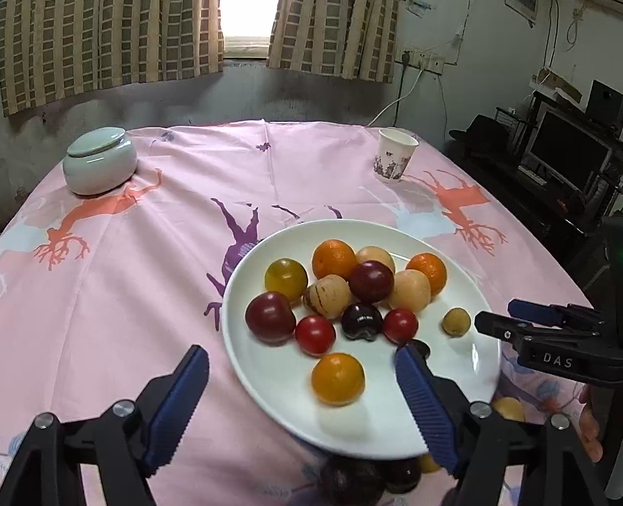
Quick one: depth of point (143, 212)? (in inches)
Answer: 14.0
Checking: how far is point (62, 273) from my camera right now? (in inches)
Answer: 10.3
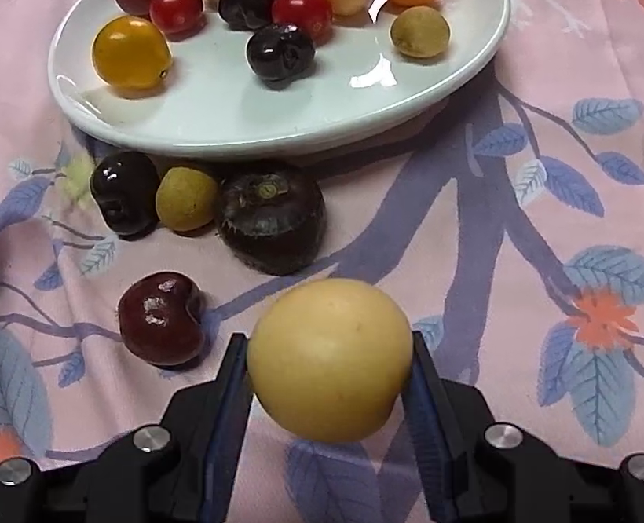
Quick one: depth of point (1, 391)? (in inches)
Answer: 6.1
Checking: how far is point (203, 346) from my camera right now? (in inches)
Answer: 6.2
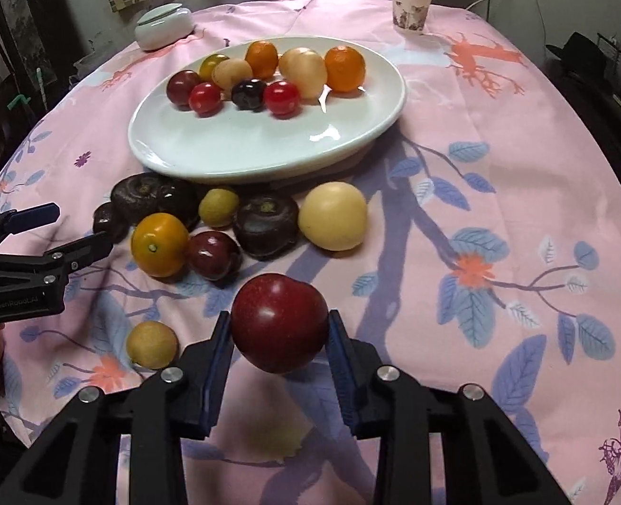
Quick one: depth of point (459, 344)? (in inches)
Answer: 5.2
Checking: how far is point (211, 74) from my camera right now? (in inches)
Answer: 9.8
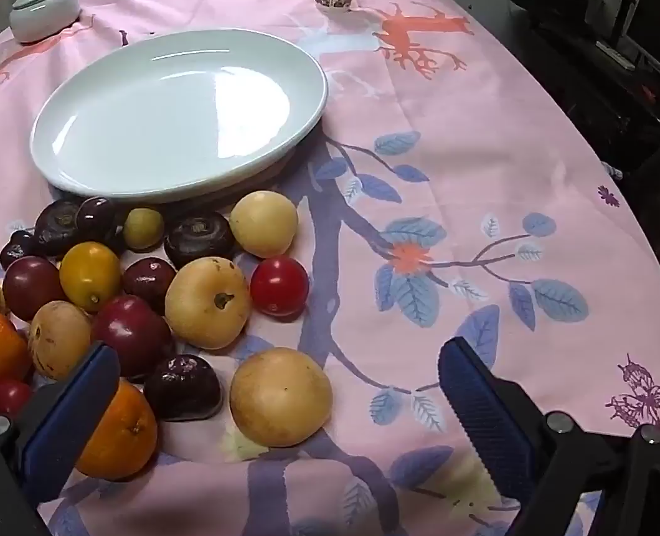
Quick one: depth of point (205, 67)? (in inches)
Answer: 13.1
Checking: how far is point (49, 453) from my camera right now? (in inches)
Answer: 2.3
